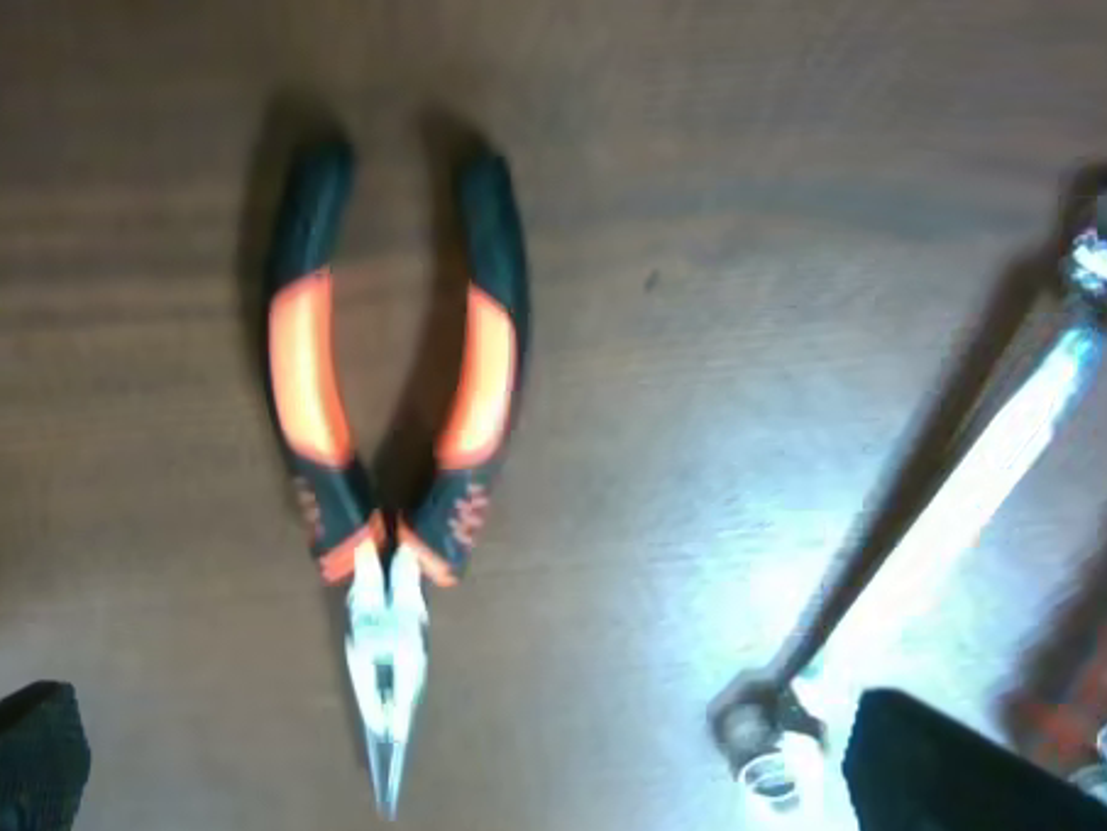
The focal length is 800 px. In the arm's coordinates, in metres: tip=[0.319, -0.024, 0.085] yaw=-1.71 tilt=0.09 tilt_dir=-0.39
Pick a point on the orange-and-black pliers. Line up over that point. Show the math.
Orange-and-black pliers: at (377, 548)
Spot straight below the gripper: (458, 479)
Error right in the picture: about -0.019 m
Error up in the picture: about -0.019 m
Picture right, in the arm's axes = (cos(yaw), sin(yaw)) = (cos(-1.71), sin(-1.71)) = (-0.139, -0.990)
Picture up, in the arm's axes = (-sin(yaw), cos(yaw)) = (0.990, -0.139)
Move = error right * picture right + error up * picture up = -0.019 * (-0.139, -0.990) + (-0.019) * (0.990, -0.139) = (-0.016, 0.021) m
New position = tip + move = (0.319, -0.024) + (-0.016, 0.021) = (0.303, -0.003) m
Length of the move = sqrt((-0.016)^2 + 0.021^2) = 0.026 m
Lined up already (within 0.02 m)? 0.026 >= 0.02, so no
